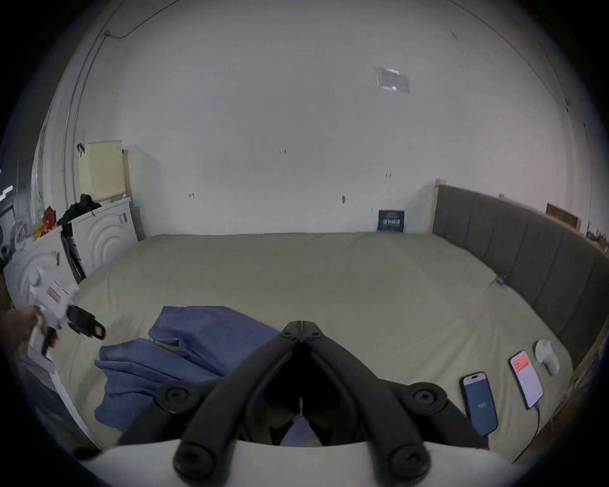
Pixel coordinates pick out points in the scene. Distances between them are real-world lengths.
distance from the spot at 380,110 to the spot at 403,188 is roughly 49.1 centimetres
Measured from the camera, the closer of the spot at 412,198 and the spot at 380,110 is the spot at 380,110.
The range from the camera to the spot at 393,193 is 97.2 centimetres.
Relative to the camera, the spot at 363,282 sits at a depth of 53.3 centimetres.
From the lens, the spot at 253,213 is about 105.5 centimetres away.
